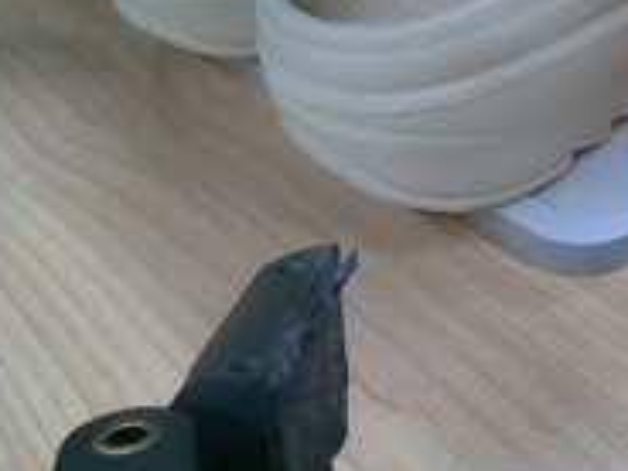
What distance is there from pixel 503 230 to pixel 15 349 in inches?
5.41

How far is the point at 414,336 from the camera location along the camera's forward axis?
0.605 feet

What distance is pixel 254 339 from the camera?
0.079 metres

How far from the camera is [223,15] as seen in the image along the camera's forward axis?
23.7 cm

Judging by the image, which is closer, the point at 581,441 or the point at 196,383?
the point at 196,383

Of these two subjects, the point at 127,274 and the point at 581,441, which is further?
the point at 127,274

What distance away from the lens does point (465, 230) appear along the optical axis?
200 mm

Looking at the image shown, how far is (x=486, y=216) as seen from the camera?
191 mm

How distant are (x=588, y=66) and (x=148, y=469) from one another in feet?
0.458

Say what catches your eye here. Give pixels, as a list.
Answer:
- clogs (455, 8)

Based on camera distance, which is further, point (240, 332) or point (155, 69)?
point (155, 69)

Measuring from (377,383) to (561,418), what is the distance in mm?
45

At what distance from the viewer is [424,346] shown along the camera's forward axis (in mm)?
182

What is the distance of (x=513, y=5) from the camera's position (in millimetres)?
154

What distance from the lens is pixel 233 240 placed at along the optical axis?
0.734ft

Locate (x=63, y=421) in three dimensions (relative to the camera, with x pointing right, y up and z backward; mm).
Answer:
(-62, -47, -201)

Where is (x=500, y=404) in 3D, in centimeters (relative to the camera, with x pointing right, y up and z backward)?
(4.3, -3.9, -16.6)

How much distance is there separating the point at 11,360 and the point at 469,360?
0.126 metres
